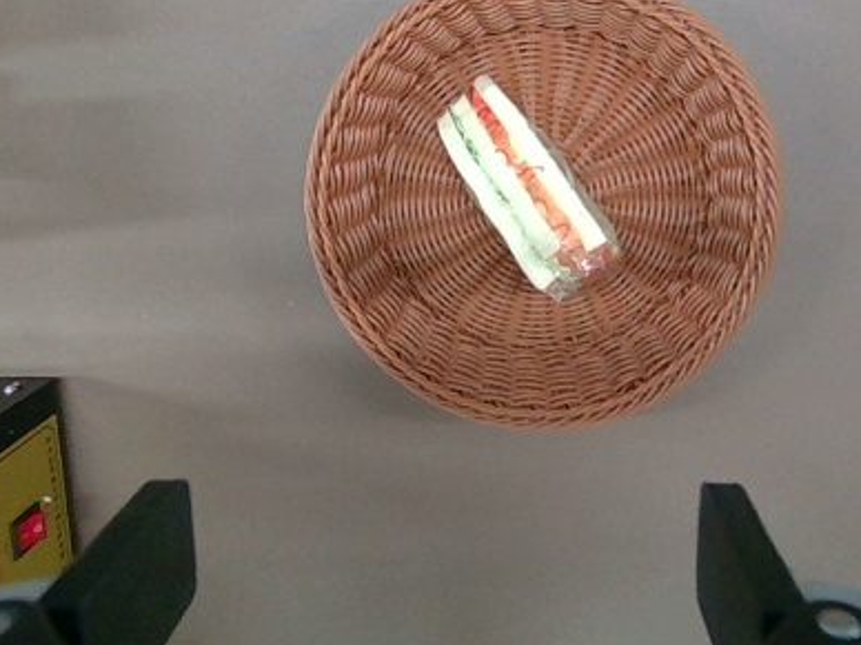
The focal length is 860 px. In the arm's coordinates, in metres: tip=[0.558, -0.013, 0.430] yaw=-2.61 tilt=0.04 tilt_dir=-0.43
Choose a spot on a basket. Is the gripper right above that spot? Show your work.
Basket: at (651, 109)
Where the gripper would land: (503, 236)
Error right in the picture ≈ 0.095 m
Error up in the picture ≈ 0.068 m
Picture right, in the arm's axes = (cos(yaw), sin(yaw)) = (cos(-2.61), sin(-2.61)) = (-0.862, -0.507)
Picture up, in the arm's axes = (-sin(yaw), cos(yaw)) = (0.507, -0.862)
Move = error right × picture right + error up × picture up = 0.095 × (-0.862, -0.507) + 0.068 × (0.507, -0.862) = (-0.047, -0.107) m
Goal = tip + move = (0.558, -0.013) + (-0.047, -0.107) = (0.511, -0.120) m
Distance to move = √((-0.047)² + (-0.107)²) = 0.117 m
Lined up (within 0.02 m)? 0.117 ≥ 0.02, so no
